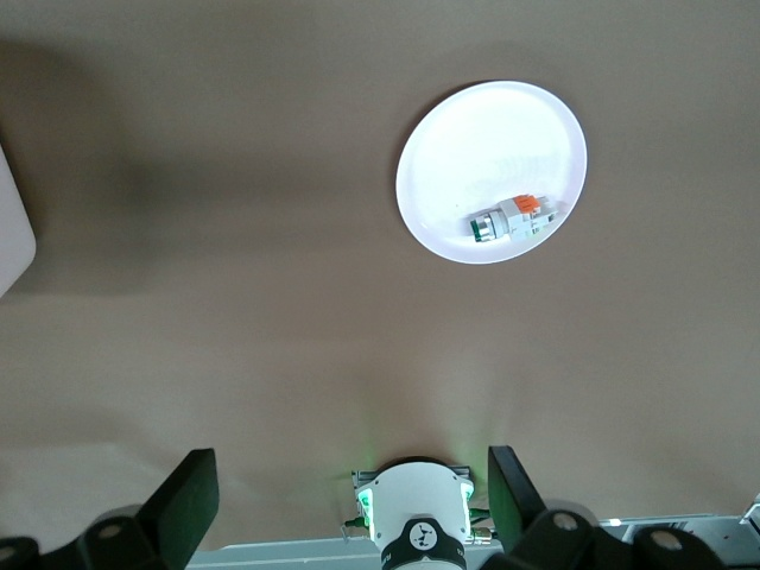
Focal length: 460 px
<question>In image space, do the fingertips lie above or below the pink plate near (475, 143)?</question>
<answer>Below.</answer>
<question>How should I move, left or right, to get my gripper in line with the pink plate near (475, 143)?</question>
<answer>Right.</answer>
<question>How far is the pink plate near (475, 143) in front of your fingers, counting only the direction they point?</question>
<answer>29.5 centimeters.</answer>
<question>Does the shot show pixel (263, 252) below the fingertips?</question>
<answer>No.</answer>
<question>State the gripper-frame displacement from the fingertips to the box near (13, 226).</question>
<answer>32.9 centimeters left / 8.5 centimeters up / 27.4 centimeters forward.</answer>
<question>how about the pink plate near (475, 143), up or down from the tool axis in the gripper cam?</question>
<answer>Up.</answer>
